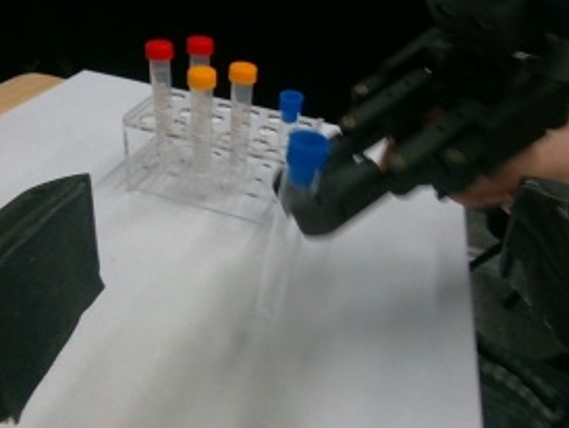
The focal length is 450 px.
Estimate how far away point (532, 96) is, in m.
0.181
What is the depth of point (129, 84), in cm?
60.2
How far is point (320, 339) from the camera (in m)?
0.292
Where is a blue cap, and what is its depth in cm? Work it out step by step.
Location: (308, 142)
Edge pixels: (308, 129), (308, 185)
Span in the image = 185 − 129 = 56 px
Physical span ≈ 2.3 cm
Depth = focal length × physical span / span in the image = 450 × 2.3 / 56 = 18.5 cm
